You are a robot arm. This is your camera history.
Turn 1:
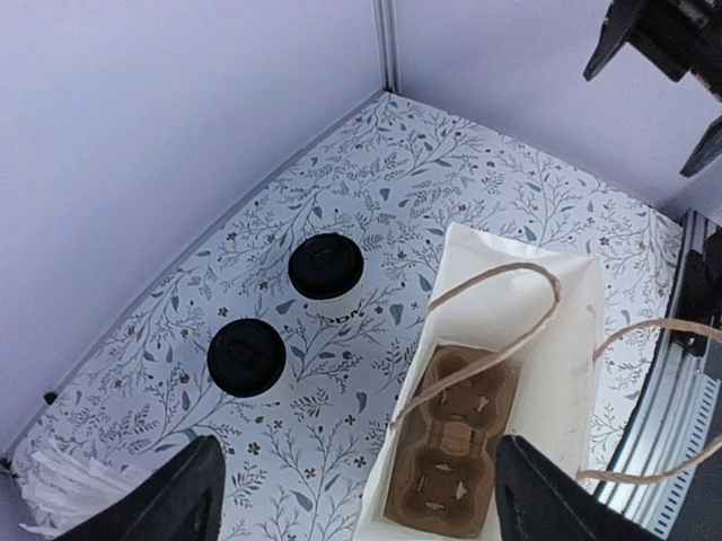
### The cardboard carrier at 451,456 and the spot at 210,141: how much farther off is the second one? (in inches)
Looks like 8.1 in.

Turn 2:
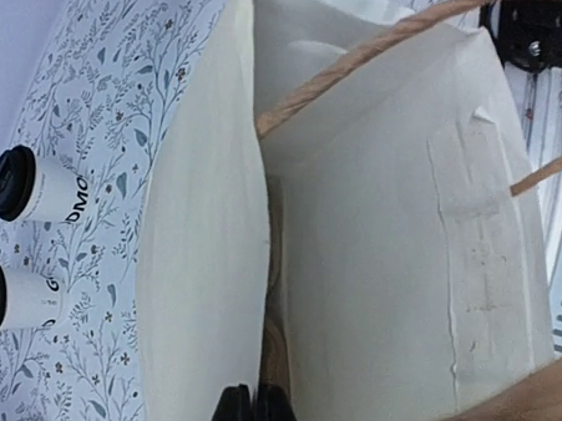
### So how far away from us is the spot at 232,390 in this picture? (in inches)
Its depth is about 3.5 in.

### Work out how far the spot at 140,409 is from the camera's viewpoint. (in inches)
Estimated at 16.3 in.

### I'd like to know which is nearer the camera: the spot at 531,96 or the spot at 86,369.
Looks like the spot at 531,96.

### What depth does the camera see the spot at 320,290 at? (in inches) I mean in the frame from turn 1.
The spot at 320,290 sits about 16.8 in away.

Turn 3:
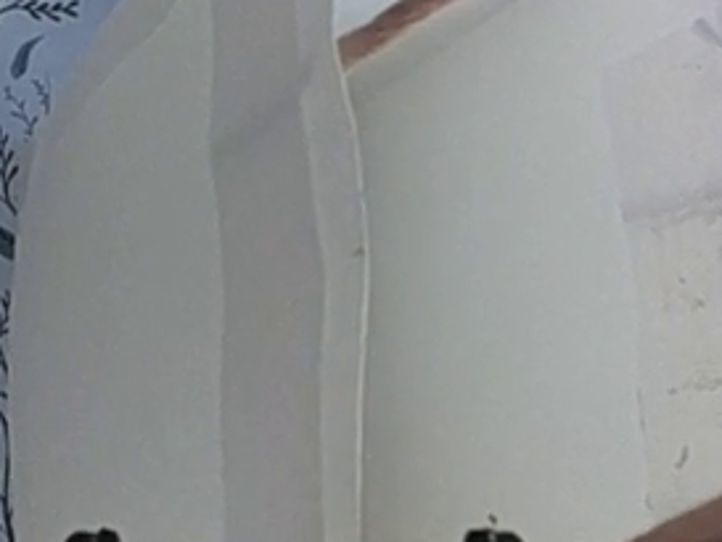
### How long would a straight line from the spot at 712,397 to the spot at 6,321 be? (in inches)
I get 10.7 in.

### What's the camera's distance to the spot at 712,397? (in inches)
Estimated at 7.2 in.

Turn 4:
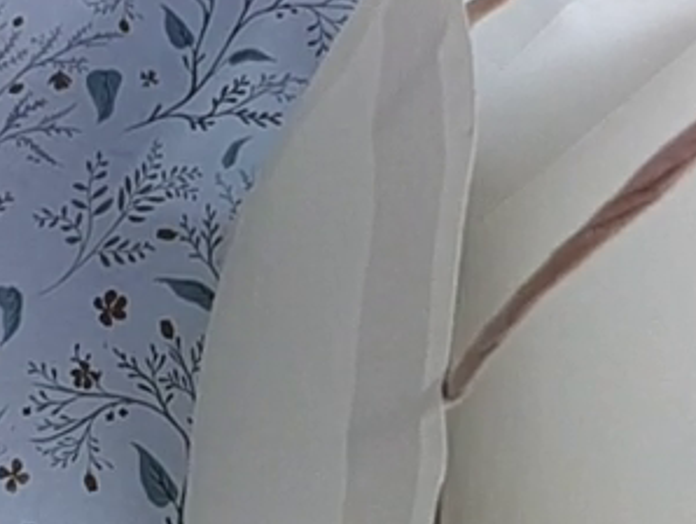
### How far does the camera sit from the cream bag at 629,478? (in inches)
Depth: 9.0 in.

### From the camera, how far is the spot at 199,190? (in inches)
Looks like 16.2 in.

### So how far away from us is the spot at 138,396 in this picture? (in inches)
I'd say 14.3 in.

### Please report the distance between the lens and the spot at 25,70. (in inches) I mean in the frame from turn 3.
About 14.5 in from the camera.

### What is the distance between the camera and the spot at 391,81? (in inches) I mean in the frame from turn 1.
33.6 in or so.

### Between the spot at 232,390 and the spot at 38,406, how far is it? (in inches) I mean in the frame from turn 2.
It comes to 22.9 in.

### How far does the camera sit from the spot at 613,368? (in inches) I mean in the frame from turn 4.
The spot at 613,368 sits about 9.7 in away.

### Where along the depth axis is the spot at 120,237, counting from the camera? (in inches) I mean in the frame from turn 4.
The depth is 15.2 in.

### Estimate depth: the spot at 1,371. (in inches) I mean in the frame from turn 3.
Looks like 13.5 in.

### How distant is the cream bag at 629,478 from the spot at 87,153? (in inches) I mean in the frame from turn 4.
About 12.0 in apart.

